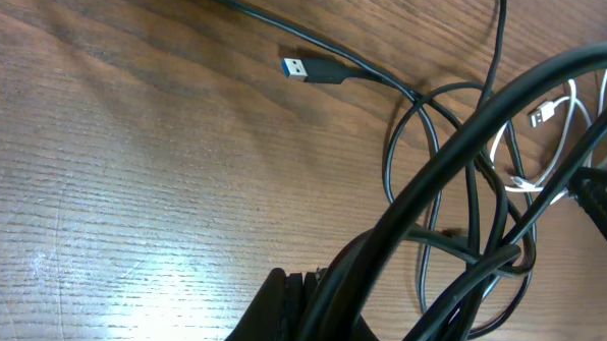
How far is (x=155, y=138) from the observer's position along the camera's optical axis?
180mm

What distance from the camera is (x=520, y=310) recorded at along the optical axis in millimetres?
346

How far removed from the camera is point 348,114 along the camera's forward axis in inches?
8.82

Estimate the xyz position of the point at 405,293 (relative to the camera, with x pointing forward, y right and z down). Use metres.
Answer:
(0.275, 0.085, 0.102)

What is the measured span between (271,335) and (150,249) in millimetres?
154

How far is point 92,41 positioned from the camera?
16.1 centimetres

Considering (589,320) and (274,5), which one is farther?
(589,320)

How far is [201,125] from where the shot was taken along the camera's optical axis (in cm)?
18.8

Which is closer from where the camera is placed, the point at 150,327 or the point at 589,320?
the point at 150,327

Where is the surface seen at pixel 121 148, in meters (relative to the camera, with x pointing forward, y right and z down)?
(0.174, -0.096, -0.012)

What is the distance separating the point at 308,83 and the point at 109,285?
165mm

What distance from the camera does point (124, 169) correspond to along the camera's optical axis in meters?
0.18

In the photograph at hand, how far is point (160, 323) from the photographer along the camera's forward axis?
19.9 cm

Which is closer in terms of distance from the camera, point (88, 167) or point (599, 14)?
point (88, 167)

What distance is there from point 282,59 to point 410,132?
4.40 inches

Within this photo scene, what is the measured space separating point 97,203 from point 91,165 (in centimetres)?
2.0

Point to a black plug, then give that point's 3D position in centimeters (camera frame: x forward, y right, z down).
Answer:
(311,69), at (20.5, 0.5, -6.2)

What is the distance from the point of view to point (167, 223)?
19.0cm
